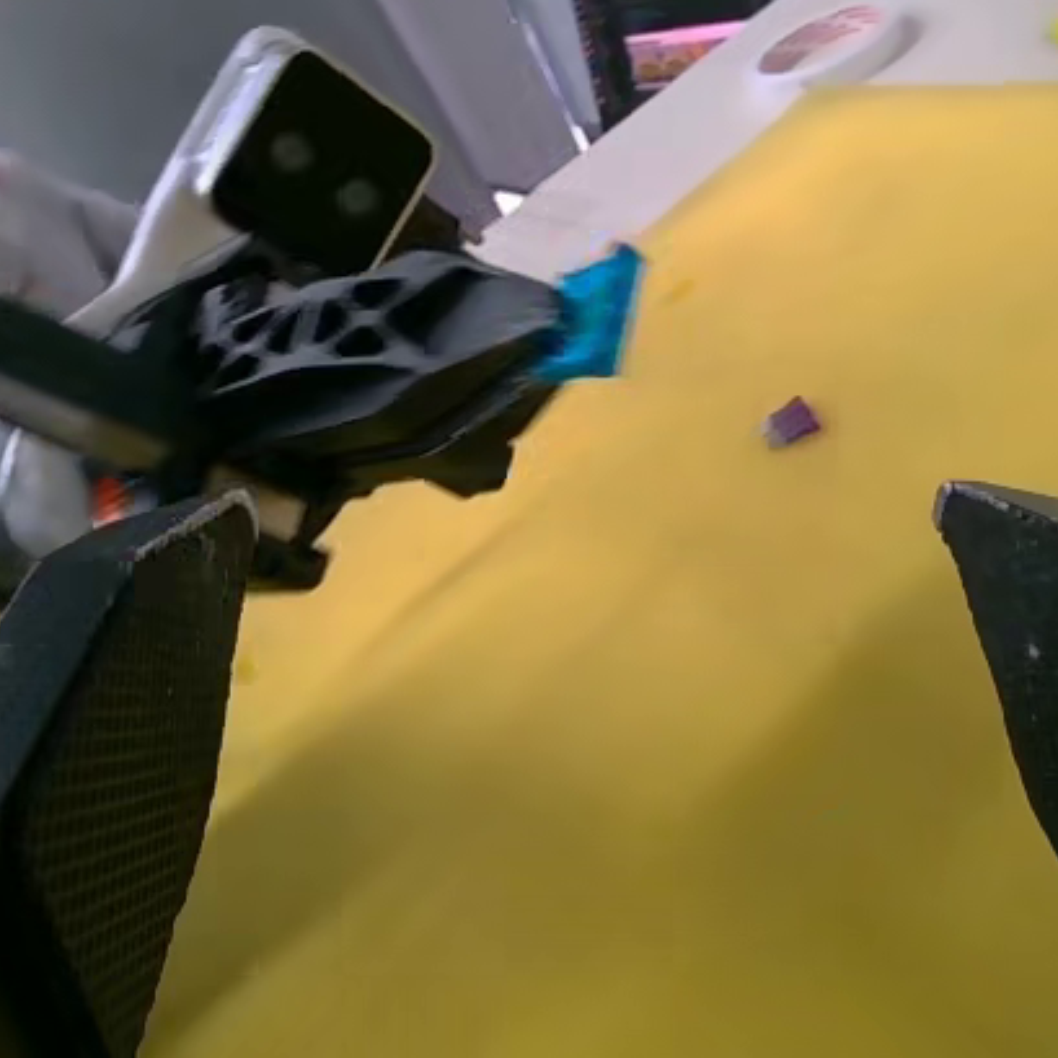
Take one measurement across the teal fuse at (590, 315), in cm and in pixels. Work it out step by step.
Actual size ≈ 1.5 cm
Endpoints: (573, 378), (606, 258)
Size in pixels = √((606 - 573)² + (378 - 258)²) = 124 px
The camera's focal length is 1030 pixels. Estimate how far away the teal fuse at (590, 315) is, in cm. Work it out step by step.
Distance = focal length · actual size / size in pixels = 1030 · 1.5 / 124 = 12.5 cm
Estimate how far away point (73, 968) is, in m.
0.061
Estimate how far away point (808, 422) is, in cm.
35.2
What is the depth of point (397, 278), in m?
0.150
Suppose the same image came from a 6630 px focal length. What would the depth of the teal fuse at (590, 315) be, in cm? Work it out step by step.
Distance = focal length · actual size / size in pixels = 6630 · 1.5 / 124 = 80.2 cm
